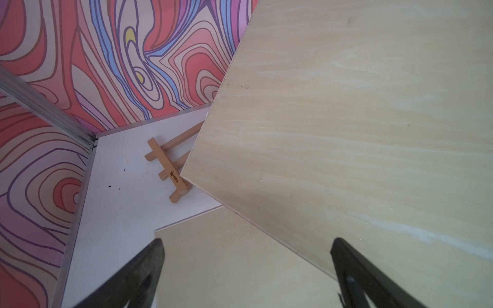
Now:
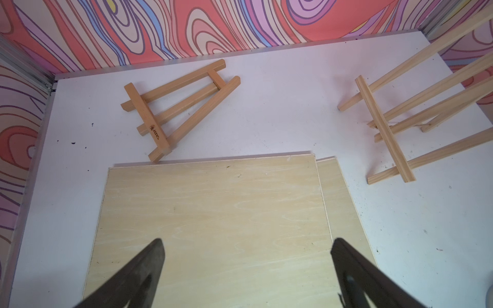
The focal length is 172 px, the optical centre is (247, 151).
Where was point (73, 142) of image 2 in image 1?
[110, 186]
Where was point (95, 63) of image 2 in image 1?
[127, 121]
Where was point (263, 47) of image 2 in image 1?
hidden
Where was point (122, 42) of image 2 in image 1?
[147, 102]
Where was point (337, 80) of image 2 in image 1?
hidden
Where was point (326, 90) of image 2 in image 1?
hidden
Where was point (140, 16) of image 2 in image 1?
[161, 82]
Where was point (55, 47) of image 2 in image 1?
[98, 113]
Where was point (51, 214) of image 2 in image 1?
[92, 248]
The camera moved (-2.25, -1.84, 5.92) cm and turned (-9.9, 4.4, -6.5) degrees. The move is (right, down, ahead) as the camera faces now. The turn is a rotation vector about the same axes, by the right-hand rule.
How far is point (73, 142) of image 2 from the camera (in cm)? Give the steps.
Match in image 1: (110, 186)
Lens distortion: small
Corrected for the turn = (110, 186) rotated by (9.9, -4.4, 6.5) degrees = (87, 140)
Disparity in x = 87 - 73 = 14 px
Pixels from centre = 87 - 247 = -160 px
Depth = (focal length · move right - pixels from centre · move ahead) / disparity = (172 · (-2.25) - (-160) · 5.92) / 14 = (-387 - (-947.2)) / 14 = 560.2 / 14 = 40.0 cm
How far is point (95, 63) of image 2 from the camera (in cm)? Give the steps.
Match in image 1: (127, 121)
Lens distortion: small, but non-square pixels can throw off triangulation
Depth ≈ 48.8 cm
